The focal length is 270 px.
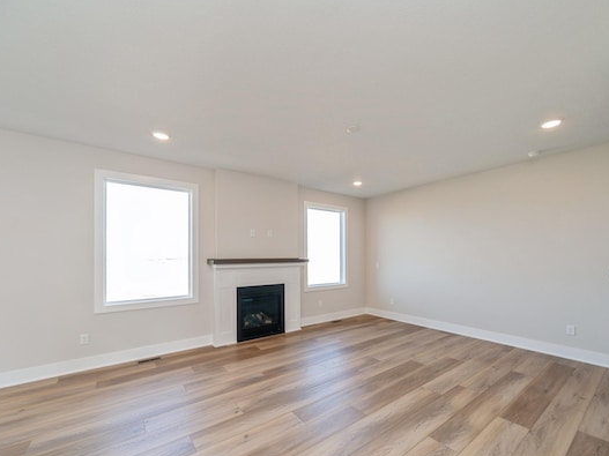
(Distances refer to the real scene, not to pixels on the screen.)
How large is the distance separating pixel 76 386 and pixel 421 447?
3.27 metres

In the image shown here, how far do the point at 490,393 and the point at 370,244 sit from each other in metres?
3.76

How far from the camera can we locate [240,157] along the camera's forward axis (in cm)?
375

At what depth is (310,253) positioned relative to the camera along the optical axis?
17.8 ft

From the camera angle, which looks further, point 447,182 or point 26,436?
point 447,182

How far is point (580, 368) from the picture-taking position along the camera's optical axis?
2.80m

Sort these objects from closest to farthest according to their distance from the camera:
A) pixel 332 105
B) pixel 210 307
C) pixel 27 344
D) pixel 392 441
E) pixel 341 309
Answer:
pixel 392 441
pixel 332 105
pixel 27 344
pixel 210 307
pixel 341 309

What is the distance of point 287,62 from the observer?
73.6 inches

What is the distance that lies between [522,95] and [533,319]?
9.76 ft

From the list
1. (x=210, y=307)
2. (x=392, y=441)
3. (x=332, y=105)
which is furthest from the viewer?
(x=210, y=307)

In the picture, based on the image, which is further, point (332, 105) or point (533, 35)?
point (332, 105)

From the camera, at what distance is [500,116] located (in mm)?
2443

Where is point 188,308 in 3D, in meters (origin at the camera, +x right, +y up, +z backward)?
(-1.60, -1.15, -3.97)

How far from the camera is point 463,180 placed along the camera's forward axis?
4.30 meters

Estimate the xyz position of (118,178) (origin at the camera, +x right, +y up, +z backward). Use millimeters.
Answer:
(-2282, 607, -3609)

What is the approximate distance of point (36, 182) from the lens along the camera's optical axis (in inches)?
126

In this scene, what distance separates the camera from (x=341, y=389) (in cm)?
258

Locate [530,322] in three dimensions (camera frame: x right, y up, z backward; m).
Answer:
(3.09, -1.29, -3.45)

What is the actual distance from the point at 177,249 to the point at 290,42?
10.7 ft

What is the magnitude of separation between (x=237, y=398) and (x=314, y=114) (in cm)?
268

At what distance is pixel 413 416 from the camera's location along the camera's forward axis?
2.11 metres

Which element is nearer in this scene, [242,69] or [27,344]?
[242,69]

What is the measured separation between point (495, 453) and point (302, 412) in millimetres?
1391
